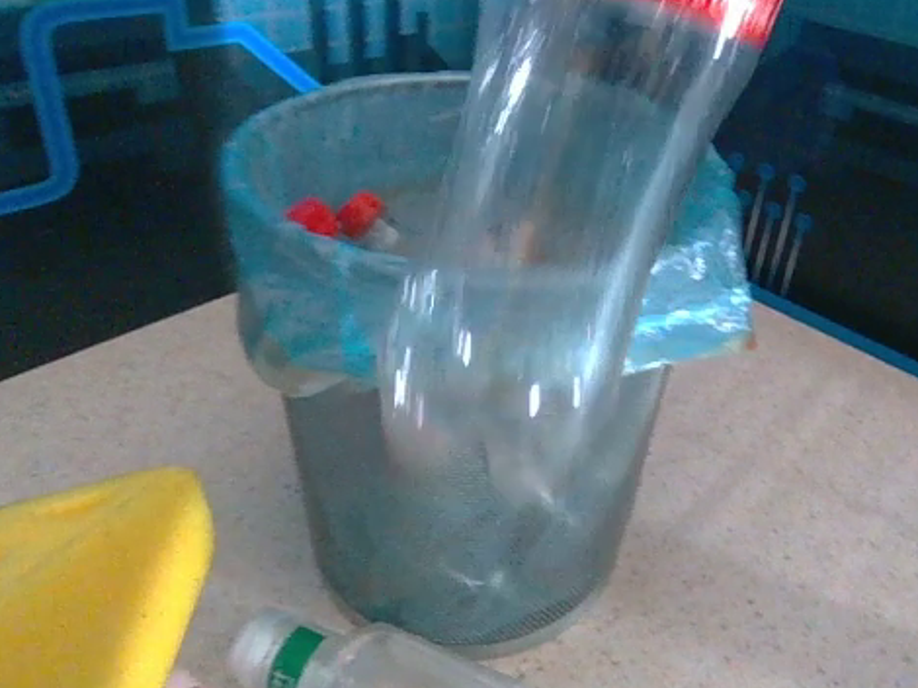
Which way, right or left, would I slide the gripper in a photo edit to move it toward the green-capped bottle at x=348, y=667?

Left.

If this image were rotated 180 degrees, which side of the gripper would the green-capped bottle at x=348, y=667 be on, left or right?

Right.

